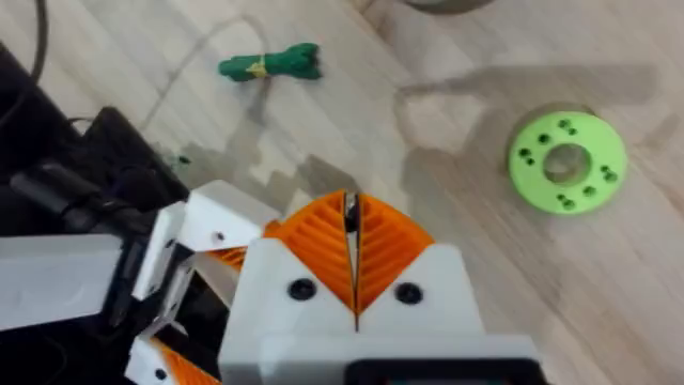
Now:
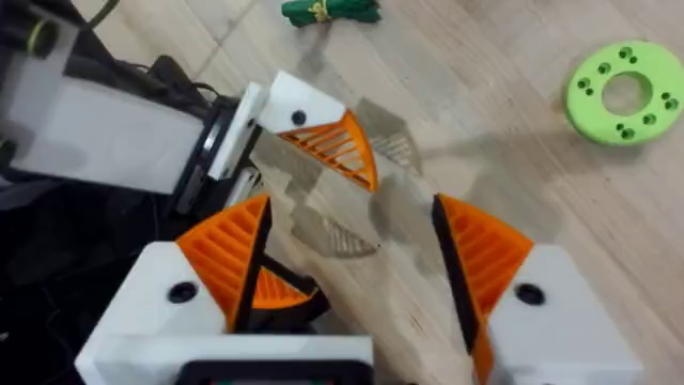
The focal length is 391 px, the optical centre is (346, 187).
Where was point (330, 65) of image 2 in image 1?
[275, 121]
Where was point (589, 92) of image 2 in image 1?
[530, 162]
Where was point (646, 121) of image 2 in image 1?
[585, 193]
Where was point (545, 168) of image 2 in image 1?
[491, 229]
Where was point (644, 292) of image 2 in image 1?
[585, 345]
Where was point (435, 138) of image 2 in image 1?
[383, 197]
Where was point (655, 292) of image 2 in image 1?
[595, 346]
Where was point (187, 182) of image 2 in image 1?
[115, 298]
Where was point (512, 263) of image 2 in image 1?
on the gripper
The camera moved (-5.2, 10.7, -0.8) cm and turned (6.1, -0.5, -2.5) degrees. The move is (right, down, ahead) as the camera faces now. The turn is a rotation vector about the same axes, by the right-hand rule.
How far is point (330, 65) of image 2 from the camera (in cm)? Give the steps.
Match in image 1: (275, 121)
Lens distortion: small
With the camera's turn undone = (275, 121) rotated by (-6.1, 0.5, 2.5) degrees = (281, 160)
Shift in y = 160 − 65 = 95 px
Pixels from centre = 160 − 187 = -27 px
Depth = (focal length × move down − pixels from centre × move ahead) ÷ shift = (391 × 10.7 − (-27) × (-0.8)) ÷ 95 = (4183.7 − 21.6) ÷ 95 = 4162.1 ÷ 95 = 43.8 cm
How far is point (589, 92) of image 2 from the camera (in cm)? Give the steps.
Match in image 1: (530, 162)
Lens distortion: small
With the camera's turn undone = (530, 162) rotated by (-6.1, 0.5, 2.5) degrees = (534, 212)
Shift in y = 212 − 92 = 120 px
Pixels from centre = 212 − 187 = 25 px
Depth = (focal length × move down − pixels from centre × move ahead) ÷ shift = (391 × 10.7 − 25 × (-0.8)) ÷ 120 = (4183.7 − (-20)) ÷ 120 = 4203.7 ÷ 120 = 35.0 cm
